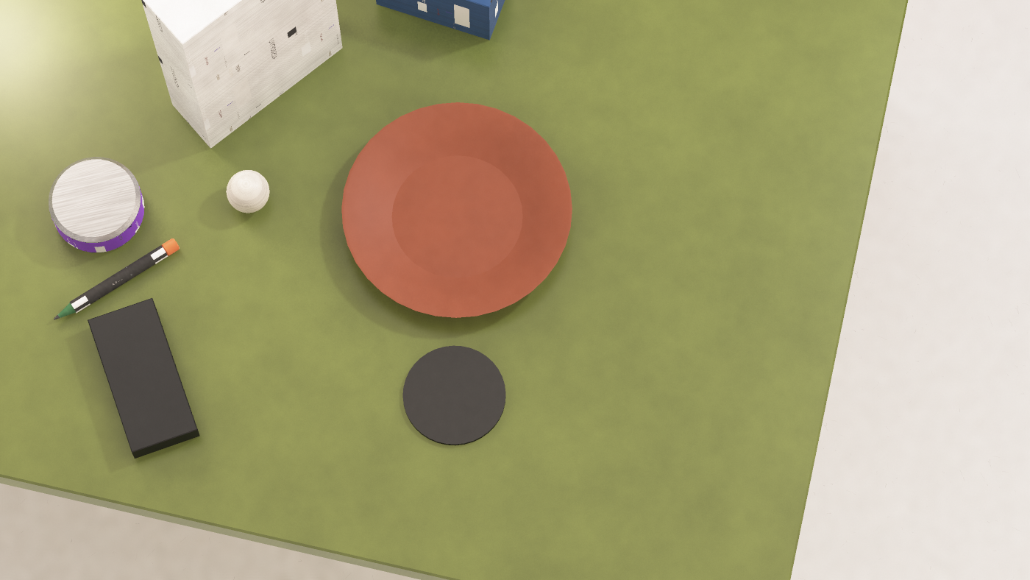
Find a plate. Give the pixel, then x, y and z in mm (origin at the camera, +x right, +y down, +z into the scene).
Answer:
(457, 210), at (-54, -74, 2501)

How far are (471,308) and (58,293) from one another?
15.08 inches

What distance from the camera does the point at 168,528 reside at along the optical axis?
3250 mm

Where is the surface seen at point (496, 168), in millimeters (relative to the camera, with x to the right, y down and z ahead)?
(-18, -114, 2515)

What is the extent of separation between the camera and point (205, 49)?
2.35 m

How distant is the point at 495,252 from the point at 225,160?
0.27 metres

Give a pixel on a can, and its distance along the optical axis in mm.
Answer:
(96, 204), 2468 mm

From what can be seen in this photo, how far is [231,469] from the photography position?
242.2cm

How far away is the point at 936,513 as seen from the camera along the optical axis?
3.26 m

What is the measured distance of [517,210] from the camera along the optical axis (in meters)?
2.50

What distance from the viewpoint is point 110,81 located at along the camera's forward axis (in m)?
2.55

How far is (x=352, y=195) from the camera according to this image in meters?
2.49

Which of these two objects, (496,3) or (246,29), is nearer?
(246,29)

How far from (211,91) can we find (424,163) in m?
0.22

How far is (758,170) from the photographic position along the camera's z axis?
251.9cm

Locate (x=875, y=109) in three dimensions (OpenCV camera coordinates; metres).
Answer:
(0.341, -0.171, 2.540)

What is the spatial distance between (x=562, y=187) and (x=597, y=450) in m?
0.25
